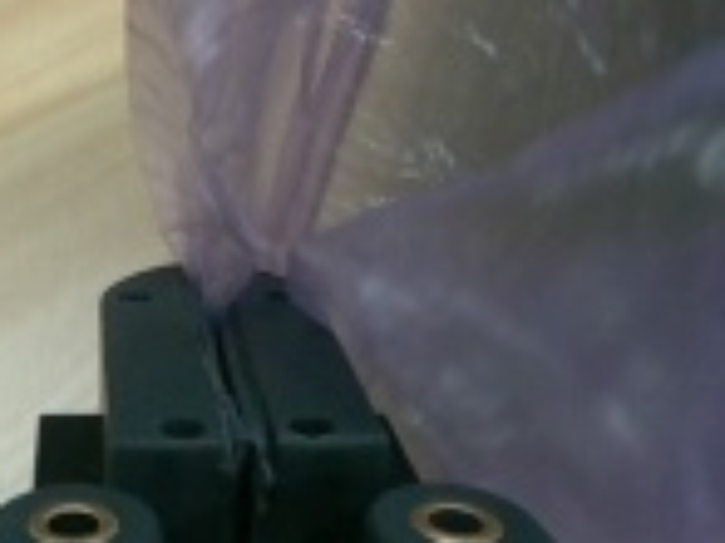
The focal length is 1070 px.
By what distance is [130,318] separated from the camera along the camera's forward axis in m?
0.10

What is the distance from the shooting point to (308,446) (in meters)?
0.08

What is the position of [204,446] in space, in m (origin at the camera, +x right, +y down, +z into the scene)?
(-0.012, 0.014, 0.082)

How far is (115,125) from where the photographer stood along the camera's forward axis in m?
0.29

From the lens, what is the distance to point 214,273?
12.9cm

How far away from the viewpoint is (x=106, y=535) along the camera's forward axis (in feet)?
0.23

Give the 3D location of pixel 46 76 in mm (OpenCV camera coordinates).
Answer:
(-89, -56, 296)

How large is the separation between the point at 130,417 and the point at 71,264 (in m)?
0.17

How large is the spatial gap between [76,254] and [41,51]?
8.2cm

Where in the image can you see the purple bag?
(653, 249)

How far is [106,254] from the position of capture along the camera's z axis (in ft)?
0.84

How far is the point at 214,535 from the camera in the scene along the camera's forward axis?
0.273 feet

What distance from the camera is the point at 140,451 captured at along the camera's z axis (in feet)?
0.27
